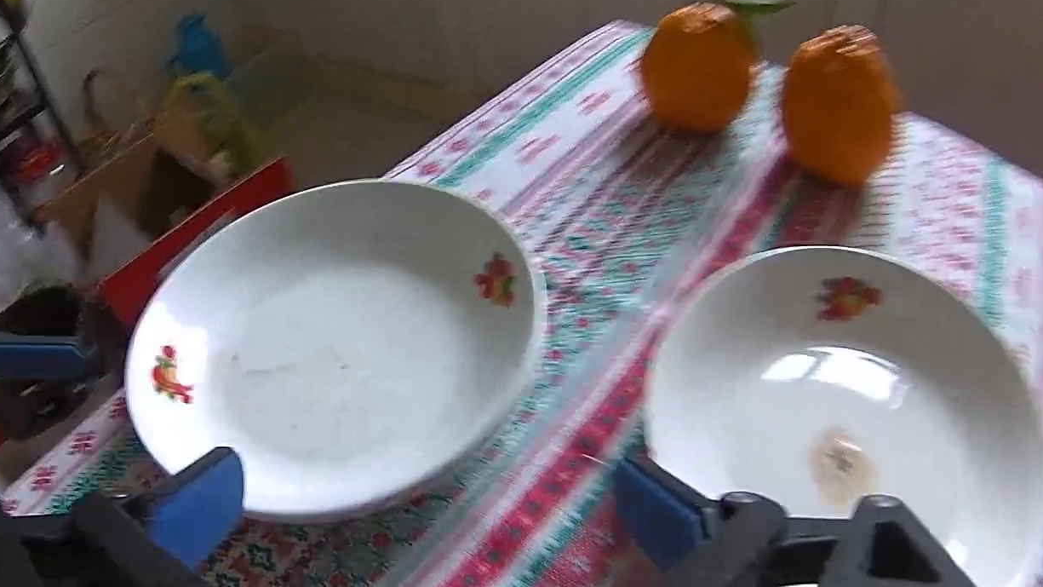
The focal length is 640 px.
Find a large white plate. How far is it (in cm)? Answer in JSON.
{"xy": [351, 337], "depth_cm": 29.9}
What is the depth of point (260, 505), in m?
0.203
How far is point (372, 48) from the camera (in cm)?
149.9
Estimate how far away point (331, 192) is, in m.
0.319
